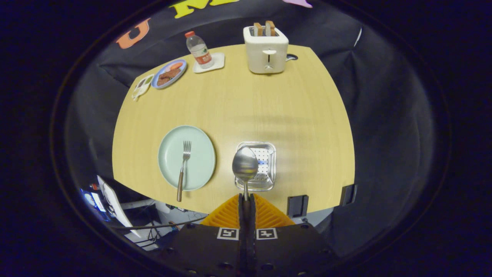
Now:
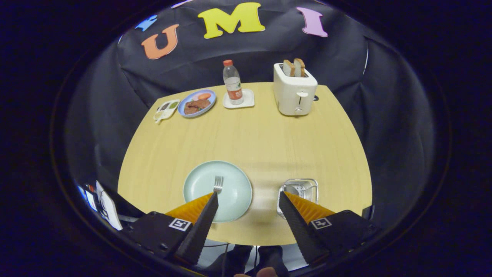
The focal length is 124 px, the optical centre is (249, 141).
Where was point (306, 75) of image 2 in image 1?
[277, 34]
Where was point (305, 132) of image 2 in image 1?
[277, 90]
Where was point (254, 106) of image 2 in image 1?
[223, 68]
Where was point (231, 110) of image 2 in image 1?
[200, 74]
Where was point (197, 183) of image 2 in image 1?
[169, 151]
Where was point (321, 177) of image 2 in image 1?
[292, 141]
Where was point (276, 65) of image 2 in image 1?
[245, 28]
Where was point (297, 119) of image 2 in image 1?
[269, 77]
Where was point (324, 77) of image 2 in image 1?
[310, 42]
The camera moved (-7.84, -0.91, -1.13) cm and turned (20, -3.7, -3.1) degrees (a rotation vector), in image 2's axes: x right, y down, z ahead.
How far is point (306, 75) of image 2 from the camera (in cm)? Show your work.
Same point in image 1: (277, 34)
Lens distortion: too large to triangulate
Depth ≈ 34.4 cm
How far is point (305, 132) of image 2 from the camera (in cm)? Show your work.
Same point in image 1: (277, 90)
Lens distortion: too large to triangulate
Depth ≈ 40.4 cm
